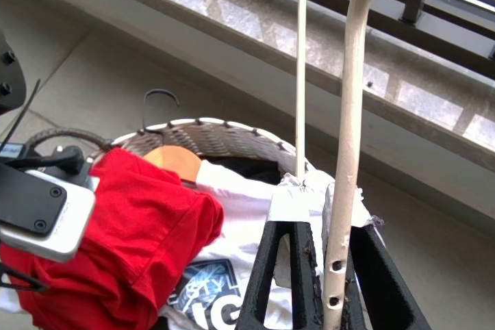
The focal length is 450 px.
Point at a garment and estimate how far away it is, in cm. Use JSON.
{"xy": [157, 218], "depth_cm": 46.0}
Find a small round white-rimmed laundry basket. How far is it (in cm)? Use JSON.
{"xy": [209, 136], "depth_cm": 57.9}
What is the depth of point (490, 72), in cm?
56.1
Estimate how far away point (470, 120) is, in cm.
58.8
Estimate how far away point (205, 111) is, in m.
0.96
